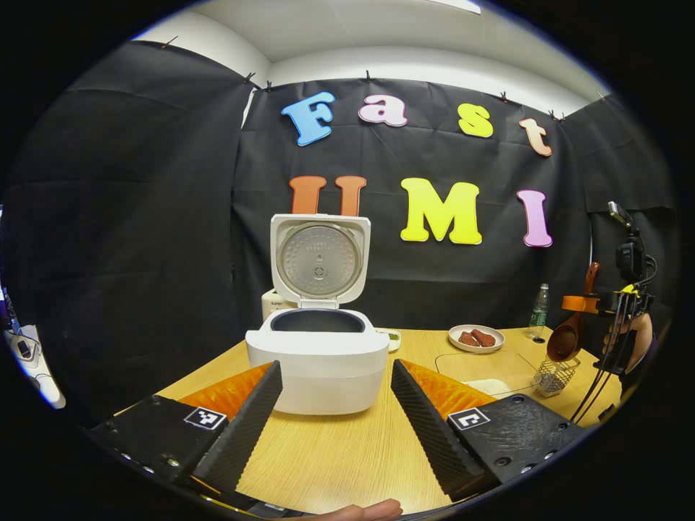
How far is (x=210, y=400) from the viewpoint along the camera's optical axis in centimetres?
7.7

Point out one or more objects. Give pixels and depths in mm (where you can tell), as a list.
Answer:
- wire chopstick holder (552, 377)
- rice cooker (317, 361): 281 mm
- wooden spoon (570, 336)

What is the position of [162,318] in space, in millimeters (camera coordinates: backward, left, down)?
(-584, 640, 223)

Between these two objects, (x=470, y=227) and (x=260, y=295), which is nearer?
(x=470, y=227)

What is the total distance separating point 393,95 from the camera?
82.6cm

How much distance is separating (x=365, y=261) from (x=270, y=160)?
72.9cm

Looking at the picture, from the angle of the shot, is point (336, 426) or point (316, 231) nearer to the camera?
point (336, 426)

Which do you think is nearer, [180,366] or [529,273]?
[180,366]

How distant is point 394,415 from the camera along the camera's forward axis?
12.52 inches

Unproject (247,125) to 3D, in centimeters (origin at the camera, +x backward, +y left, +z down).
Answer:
(-86.9, 48.4, -75.3)

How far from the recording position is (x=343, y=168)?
0.89m

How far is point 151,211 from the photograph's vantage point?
1.758ft

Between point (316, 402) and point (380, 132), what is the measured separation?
1.07 metres

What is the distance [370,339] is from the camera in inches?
12.82

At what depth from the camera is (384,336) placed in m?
0.34

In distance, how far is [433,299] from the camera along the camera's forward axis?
2.859 feet

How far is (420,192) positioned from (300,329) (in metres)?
0.74

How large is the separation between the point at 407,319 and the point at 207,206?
948 mm
